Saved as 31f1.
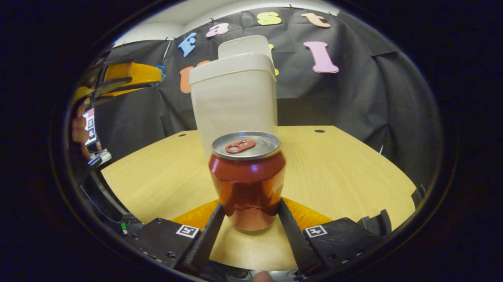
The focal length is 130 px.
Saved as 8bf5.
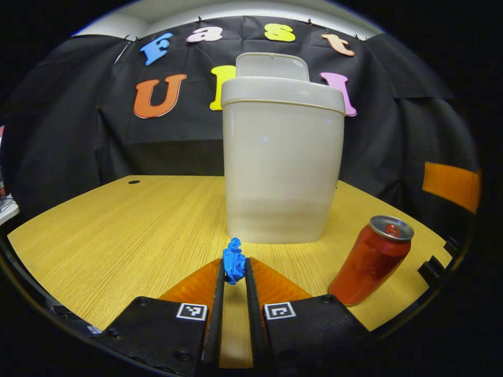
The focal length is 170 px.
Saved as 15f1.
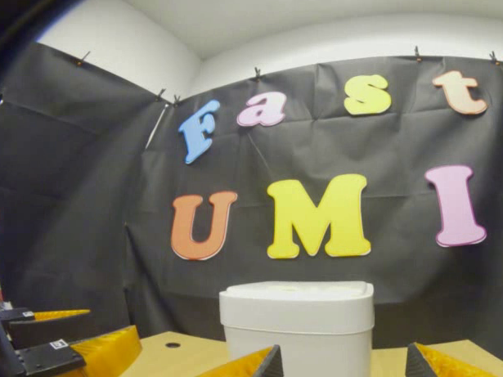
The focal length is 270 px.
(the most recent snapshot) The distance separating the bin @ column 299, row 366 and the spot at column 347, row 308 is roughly 0.106 m.
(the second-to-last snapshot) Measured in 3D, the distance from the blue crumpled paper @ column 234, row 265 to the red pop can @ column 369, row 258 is 0.124 m.
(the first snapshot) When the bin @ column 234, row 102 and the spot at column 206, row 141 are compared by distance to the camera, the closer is the bin @ column 234, row 102.
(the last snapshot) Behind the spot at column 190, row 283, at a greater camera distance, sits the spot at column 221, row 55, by 1.244 m.
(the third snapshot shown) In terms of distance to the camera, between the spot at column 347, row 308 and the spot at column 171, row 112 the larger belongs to the spot at column 171, row 112.
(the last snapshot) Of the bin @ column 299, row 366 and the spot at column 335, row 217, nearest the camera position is the bin @ column 299, row 366.
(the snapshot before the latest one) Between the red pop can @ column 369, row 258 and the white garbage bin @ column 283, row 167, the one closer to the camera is the red pop can.
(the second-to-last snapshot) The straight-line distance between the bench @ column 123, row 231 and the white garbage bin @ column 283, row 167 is 0.321 m.
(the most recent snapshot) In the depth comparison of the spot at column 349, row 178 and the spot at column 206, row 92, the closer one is the spot at column 349, row 178.
